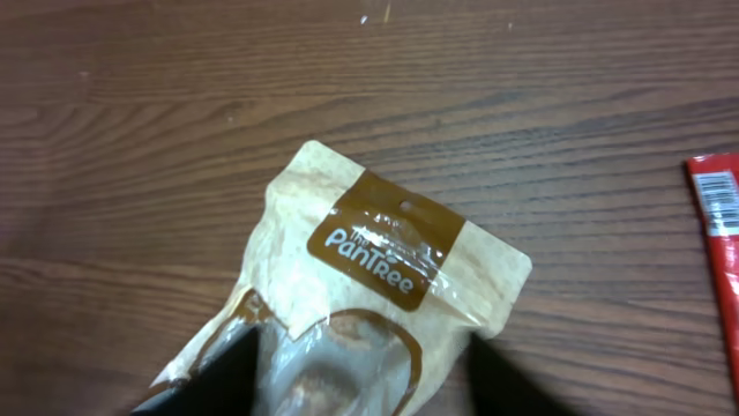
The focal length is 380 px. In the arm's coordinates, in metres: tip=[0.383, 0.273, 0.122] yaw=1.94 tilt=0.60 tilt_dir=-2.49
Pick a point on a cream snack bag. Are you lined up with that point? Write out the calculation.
Cream snack bag: pixel (375, 275)
Spot straight below the gripper: (404, 301)
Gap right in the image ≈ -0.015 m
Gap up in the image ≈ 0.013 m
Image right, in the arm's axes = (cos(yaw), sin(yaw)) = (cos(1.94), sin(1.94)) = (-0.361, 0.933)
Image up, in the arm's axes = (-sin(yaw), cos(yaw)) = (-0.933, -0.361)
Move = gap right × image right + gap up × image up = -0.015 × (-0.361, 0.933) + 0.013 × (-0.933, -0.361) = (-0.007, -0.019) m
Target = tip + move = (0.383, 0.273) + (-0.007, -0.019) = (0.376, 0.254) m
Length of the move = √((-0.007)² + (-0.019)²) = 0.02025 m
Lined up (within 0.02 m)? 0.02025 ≥ 0.02, so no
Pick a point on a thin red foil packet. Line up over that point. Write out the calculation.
Thin red foil packet: pixel (711, 168)
Spot straight below the gripper: (404, 301)
Gap right in the image ≈ 0.158 m
Gap up in the image ≈ 0.070 m
Image right, in the arm's axes = (cos(yaw), sin(yaw)) = (cos(1.94), sin(1.94)) = (-0.361, 0.933)
Image up, in the arm's axes = (-sin(yaw), cos(yaw)) = (-0.933, -0.361)
Move = gap right × image right + gap up × image up = 0.158 × (-0.361, 0.933) + 0.070 × (-0.933, -0.361) = (-0.122, 0.122) m
Target = tip + move = (0.383, 0.273) + (-0.122, 0.122) = (0.261, 0.395) m
Length of the move = √((-0.122)² + 0.122²) = 0.173 m
Lined up before moving (within 0.02 m)? 0.173 ≥ 0.02, so no
